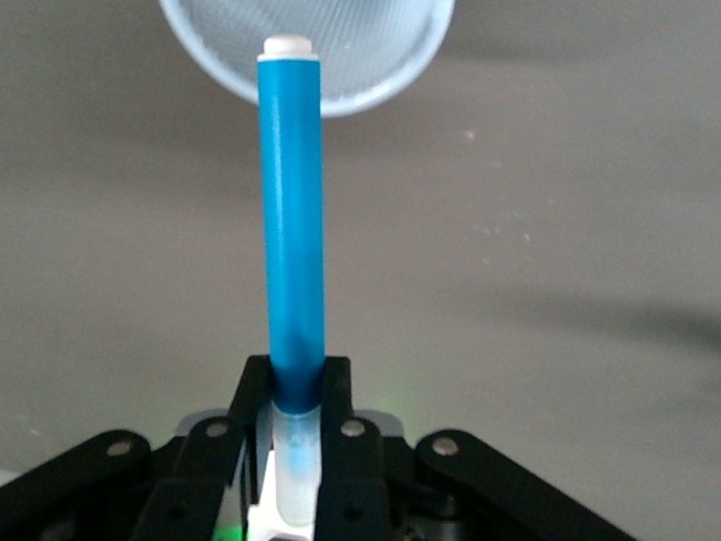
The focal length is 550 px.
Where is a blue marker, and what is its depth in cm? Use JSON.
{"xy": [288, 65], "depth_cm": 12.9}
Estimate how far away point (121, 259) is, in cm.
43.2
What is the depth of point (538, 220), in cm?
33.3
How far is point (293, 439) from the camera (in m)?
0.16
